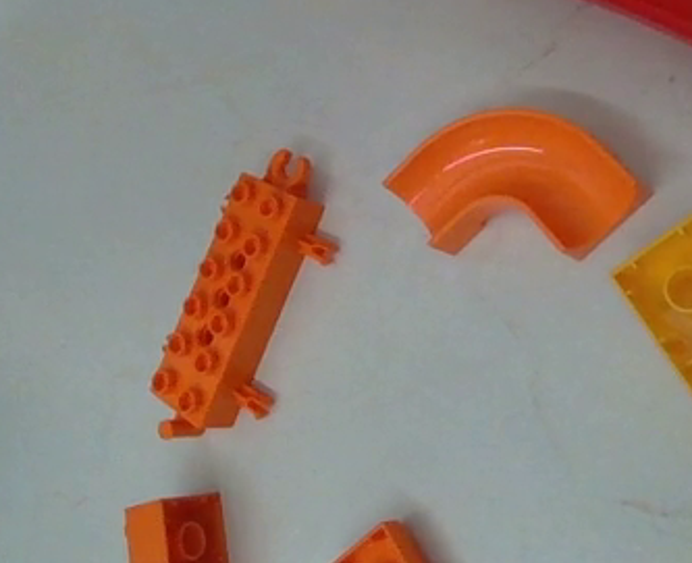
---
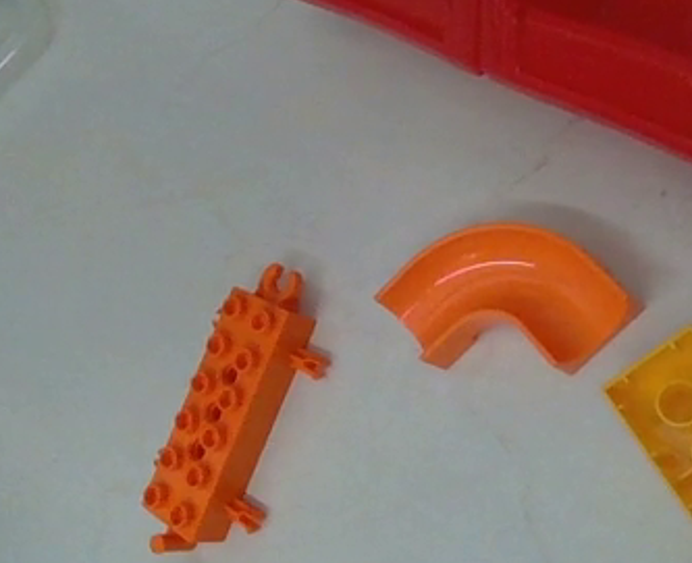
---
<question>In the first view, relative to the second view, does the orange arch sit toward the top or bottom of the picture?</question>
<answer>top</answer>
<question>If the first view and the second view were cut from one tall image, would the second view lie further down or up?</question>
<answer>up</answer>
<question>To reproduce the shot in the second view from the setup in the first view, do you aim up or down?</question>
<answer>up</answer>
